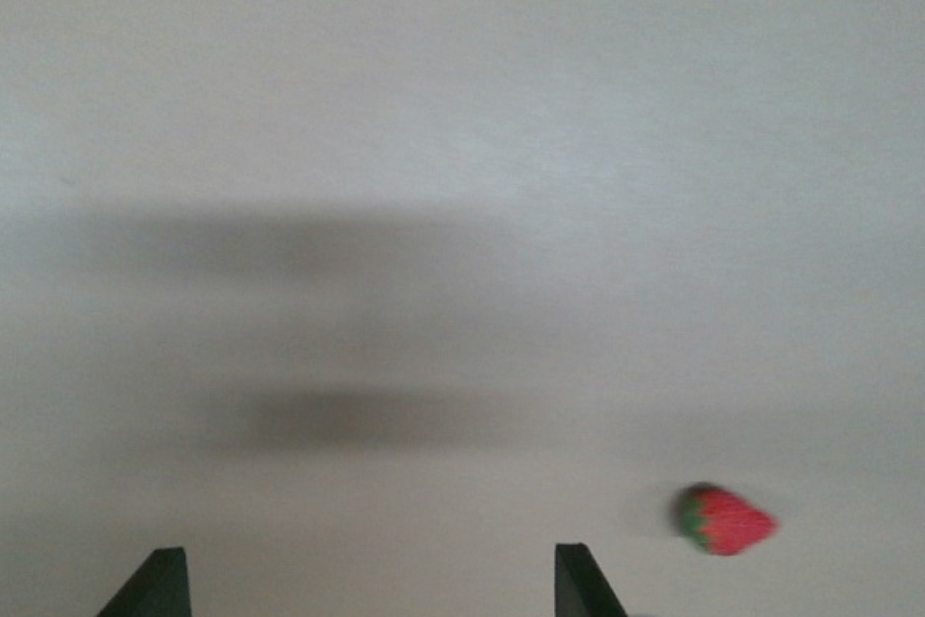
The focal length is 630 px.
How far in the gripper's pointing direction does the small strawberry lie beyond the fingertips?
5.2 inches
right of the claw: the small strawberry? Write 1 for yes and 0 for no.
1
